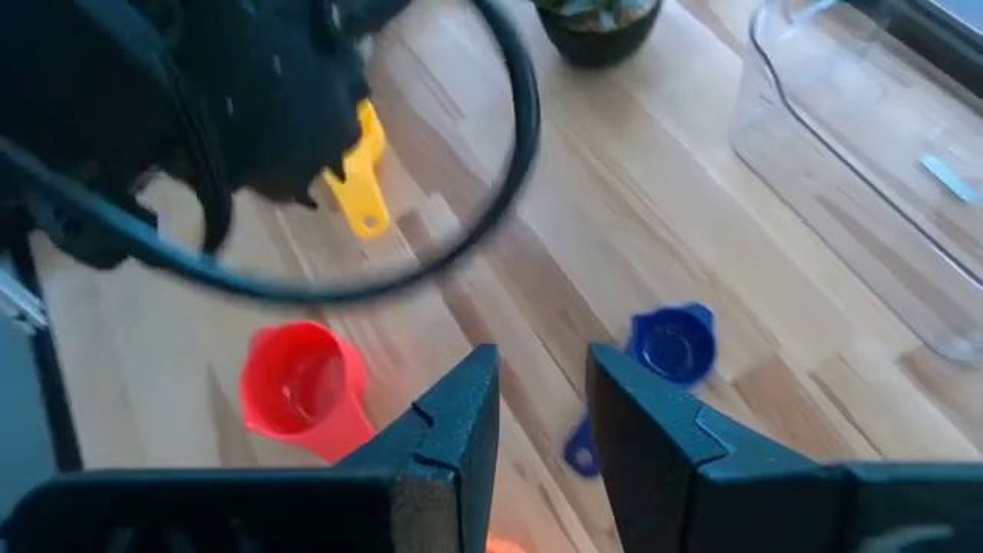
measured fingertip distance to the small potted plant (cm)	33.3
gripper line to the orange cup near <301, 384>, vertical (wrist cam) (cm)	15.4 down
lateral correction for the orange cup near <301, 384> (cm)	16.4 left
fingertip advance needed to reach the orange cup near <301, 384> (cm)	23.1
